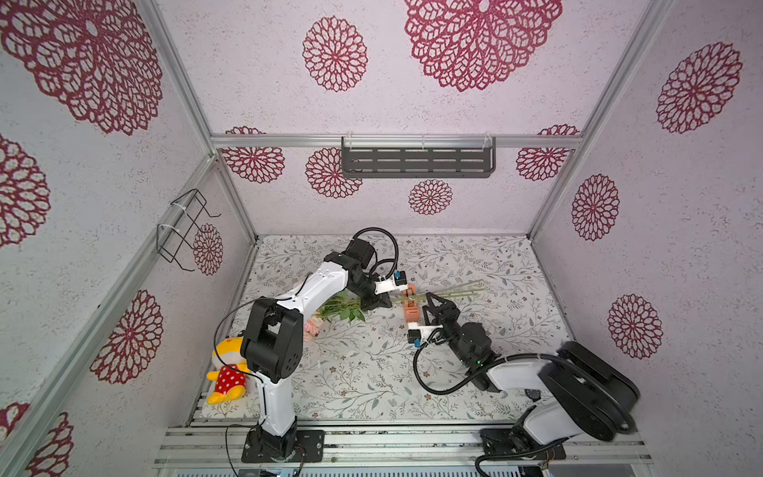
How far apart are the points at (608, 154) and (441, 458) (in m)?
0.98
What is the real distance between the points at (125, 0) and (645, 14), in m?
1.20
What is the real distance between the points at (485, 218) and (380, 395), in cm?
81.1
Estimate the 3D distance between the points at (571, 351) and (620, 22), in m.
0.83
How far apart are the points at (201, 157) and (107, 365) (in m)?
0.63
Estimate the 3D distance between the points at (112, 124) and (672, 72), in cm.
124.7
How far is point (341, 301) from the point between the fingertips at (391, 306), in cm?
14.8
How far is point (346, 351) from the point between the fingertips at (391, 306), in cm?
20.5
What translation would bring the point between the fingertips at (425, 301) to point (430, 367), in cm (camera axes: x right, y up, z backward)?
2.1, -20.2, -3.5
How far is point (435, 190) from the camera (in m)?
1.13
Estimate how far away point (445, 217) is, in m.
1.23
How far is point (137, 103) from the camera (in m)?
0.68
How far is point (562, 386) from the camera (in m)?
0.46
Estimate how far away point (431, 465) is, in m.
0.73
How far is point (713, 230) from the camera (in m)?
0.60
